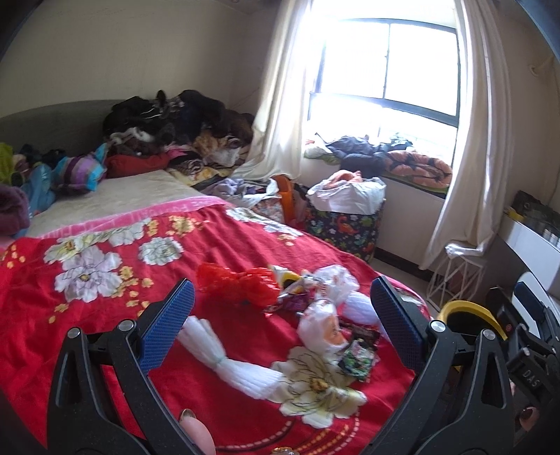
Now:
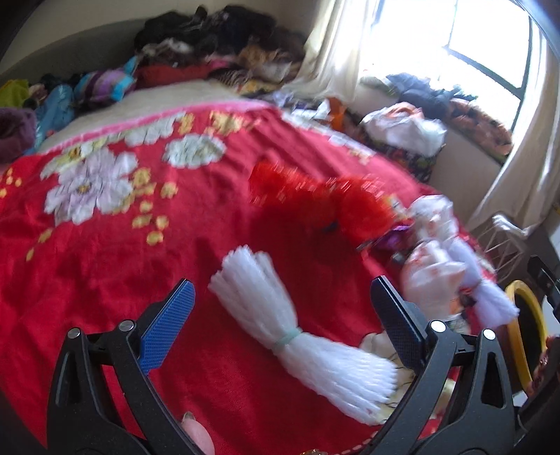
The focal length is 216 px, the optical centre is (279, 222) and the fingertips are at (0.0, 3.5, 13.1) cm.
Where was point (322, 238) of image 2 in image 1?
[244, 308]
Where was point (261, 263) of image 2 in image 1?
[202, 323]
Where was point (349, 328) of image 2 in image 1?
[261, 358]
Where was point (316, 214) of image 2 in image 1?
[234, 295]
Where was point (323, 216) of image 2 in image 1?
[238, 296]
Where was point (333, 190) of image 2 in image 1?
[241, 280]
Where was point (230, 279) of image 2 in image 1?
[187, 333]
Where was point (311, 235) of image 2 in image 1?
[238, 307]
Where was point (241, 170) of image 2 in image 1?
[193, 266]
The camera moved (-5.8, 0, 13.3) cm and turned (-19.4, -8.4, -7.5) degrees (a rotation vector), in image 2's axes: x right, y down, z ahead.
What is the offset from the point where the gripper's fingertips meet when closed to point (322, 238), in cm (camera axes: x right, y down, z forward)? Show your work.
Match in image 1: (244, 308)
Lens distortion: too large to triangulate
Depth: about 20.4 cm
Right of the camera = (x - centre x) * depth / focal length = (322 - 279) * 20.4 / 216 = 4.1 cm
Down from the camera = (y - centre y) * depth / focal length = (238 - 222) * 20.4 / 216 = 1.5 cm
From the fingertips = (right, down, depth) - fingertips = (4.1, 1.5, 20.4) - (0.0, 3.5, 13.1) = (4.1, -2.0, 7.3) cm
Is that point where the fingertips would close? no
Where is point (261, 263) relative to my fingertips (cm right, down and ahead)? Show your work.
Match in image 1: (202, 323)
Lens distortion: too large to triangulate
Depth: about 15.3 cm
Right of the camera = (x - centre x) * depth / focal length = (261 - 279) * 15.3 / 216 = -1.3 cm
Down from the camera = (y - centre y) * depth / focal length = (263 - 222) * 15.3 / 216 = 2.9 cm
From the fingertips = (right, down, depth) - fingertips = (-1.3, 2.9, 15.3) - (0.0, 3.5, 13.1) = (-1.3, -0.6, 2.2) cm
Is that point where the fingertips would close? no
